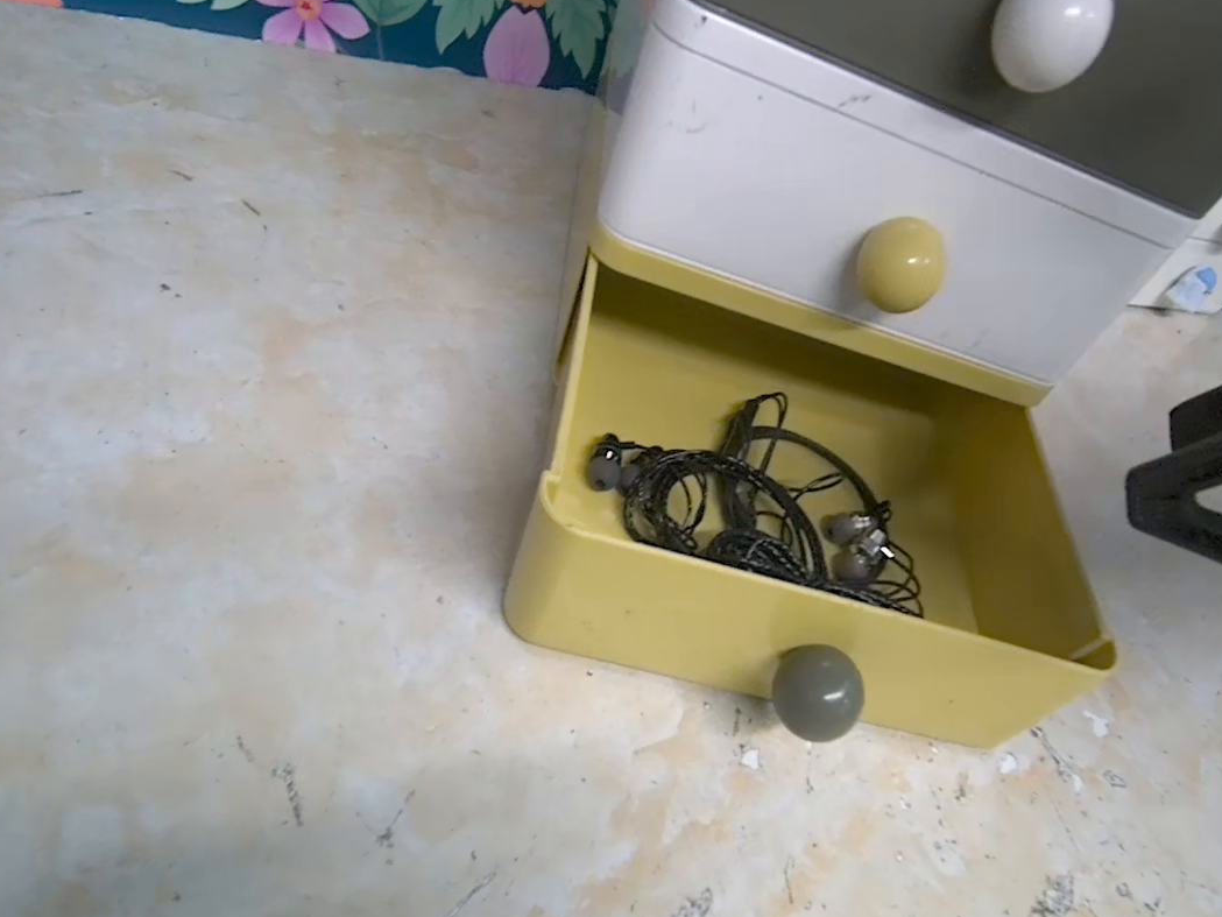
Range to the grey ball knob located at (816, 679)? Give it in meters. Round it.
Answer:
Approximately 0.24 m
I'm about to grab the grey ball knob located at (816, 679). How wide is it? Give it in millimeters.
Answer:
Approximately 28 mm
